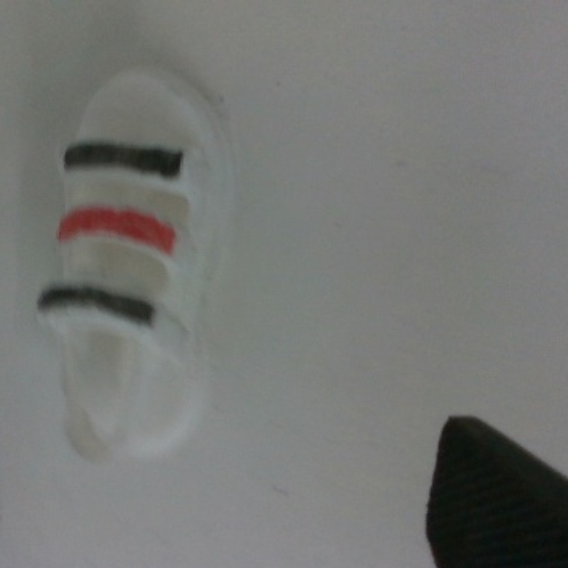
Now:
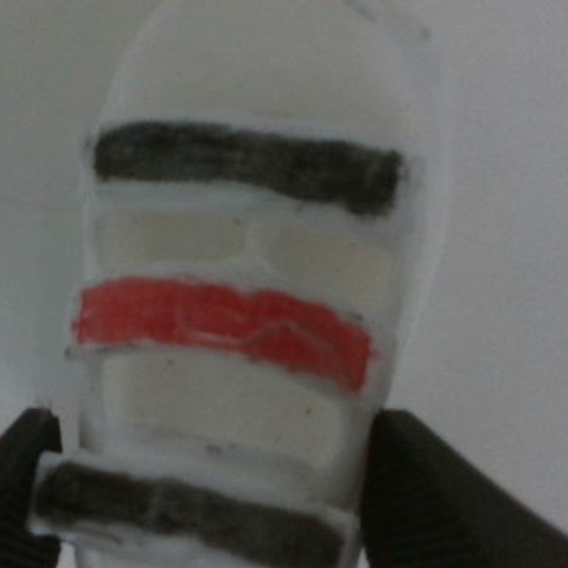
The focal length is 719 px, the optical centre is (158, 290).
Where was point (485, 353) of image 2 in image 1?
[253, 276]
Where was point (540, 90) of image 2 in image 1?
[265, 150]
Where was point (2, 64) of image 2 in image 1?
[32, 139]
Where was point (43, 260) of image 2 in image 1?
[52, 234]
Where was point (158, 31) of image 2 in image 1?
[94, 126]
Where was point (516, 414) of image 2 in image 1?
[269, 306]
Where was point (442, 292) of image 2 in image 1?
[232, 247]
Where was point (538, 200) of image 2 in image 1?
[269, 201]
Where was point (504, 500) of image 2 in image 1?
on the gripper
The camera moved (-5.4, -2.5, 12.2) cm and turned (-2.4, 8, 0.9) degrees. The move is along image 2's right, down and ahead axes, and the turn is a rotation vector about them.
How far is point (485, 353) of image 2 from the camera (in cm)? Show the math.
Match in image 1: (253, 276)
Lens distortion: small
Without the rotation = (253, 276) rotated by (2.4, -8, -0.9) degrees = (152, 245)
Shift in x = 152 - 485 = -333 px
Pixels from centre = 152 - 158 = -6 px
Depth = (focal length · move right - pixels from centre · move ahead) / shift = (719 · (-5.4) - (-6) · 12.2) / (-333) = (-3882.6 - (-73.2)) / (-333) = -3809.4 / (-333) = 11.4 cm
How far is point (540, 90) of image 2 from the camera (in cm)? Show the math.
Match in image 1: (265, 150)
Lens distortion: small
Without the rotation = (265, 150) rotated by (2.4, -8, -0.9) degrees = (162, 119)
Shift in x = 162 - 540 = -378 px
Pixels from centre = 162 - 158 = 4 px
Depth = (focal length · move right - pixels from centre · move ahead) / shift = (719 · (-5.4) - 4 · 12.2) / (-378) = (-3882.6 - 48.8) / (-378) = -3931.4 / (-378) = 10.4 cm
